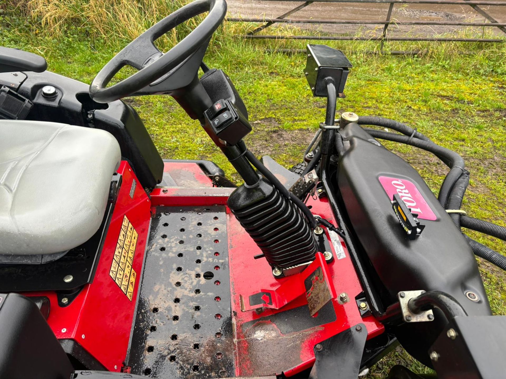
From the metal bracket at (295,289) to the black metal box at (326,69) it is 0.7 meters.
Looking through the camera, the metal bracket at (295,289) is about 1.5 meters away.
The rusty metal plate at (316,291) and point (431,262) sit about 0.3 meters from each other.
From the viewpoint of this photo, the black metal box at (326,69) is 1.7 meters away.
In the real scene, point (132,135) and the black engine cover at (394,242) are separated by 0.9 meters, point to point.
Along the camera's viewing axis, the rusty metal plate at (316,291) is 1.4 meters out.
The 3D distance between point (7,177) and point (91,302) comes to 0.4 meters.
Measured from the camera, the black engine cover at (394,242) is 1.3 meters away.
